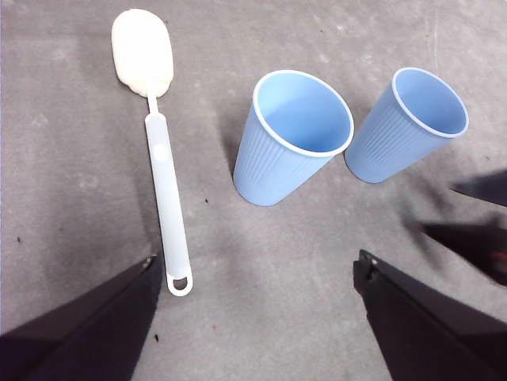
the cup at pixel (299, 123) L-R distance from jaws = right: 1.4 inches
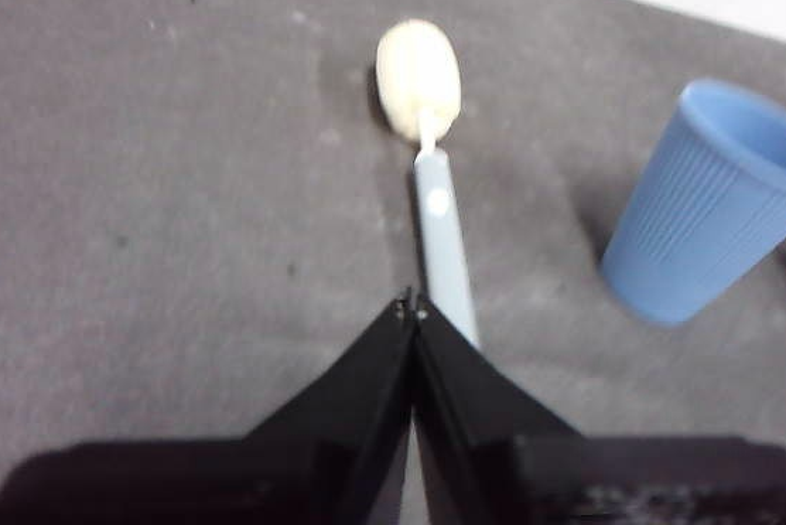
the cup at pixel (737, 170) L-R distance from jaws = right: 5.6 inches
